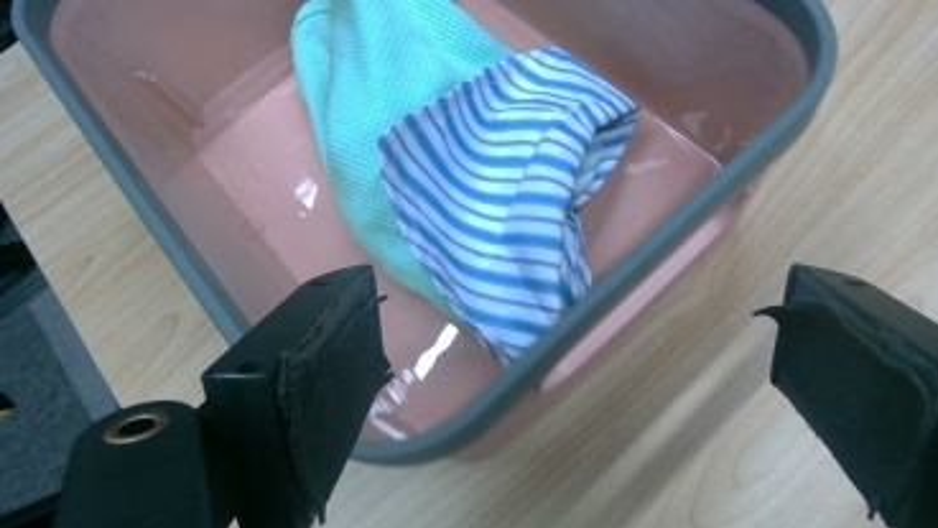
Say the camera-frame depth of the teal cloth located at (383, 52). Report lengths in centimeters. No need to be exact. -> 24
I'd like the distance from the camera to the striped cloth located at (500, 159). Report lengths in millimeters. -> 213
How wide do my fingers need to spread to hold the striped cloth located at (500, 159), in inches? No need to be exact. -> 4
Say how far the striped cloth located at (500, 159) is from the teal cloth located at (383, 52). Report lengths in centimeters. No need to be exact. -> 8
